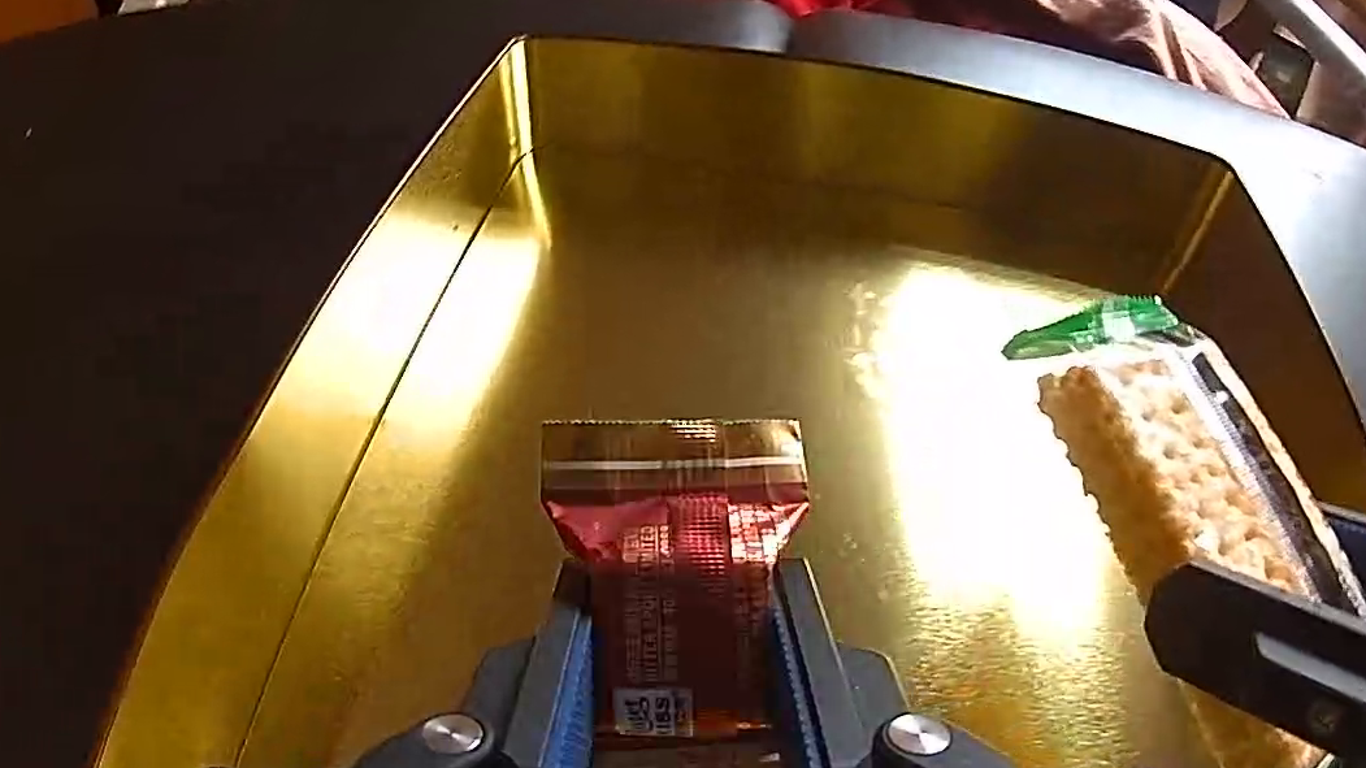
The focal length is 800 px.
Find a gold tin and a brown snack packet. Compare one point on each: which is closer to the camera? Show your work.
Gold tin: pixel (438, 294), depth ≈ 24.2 cm
Brown snack packet: pixel (679, 567), depth ≈ 10.7 cm
Compare the depths: 10.7 < 24.2
Answer: brown snack packet
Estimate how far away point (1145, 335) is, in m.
0.132
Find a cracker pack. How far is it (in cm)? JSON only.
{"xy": [1166, 502], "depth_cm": 10.9}
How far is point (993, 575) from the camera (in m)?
0.188
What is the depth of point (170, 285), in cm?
26.9
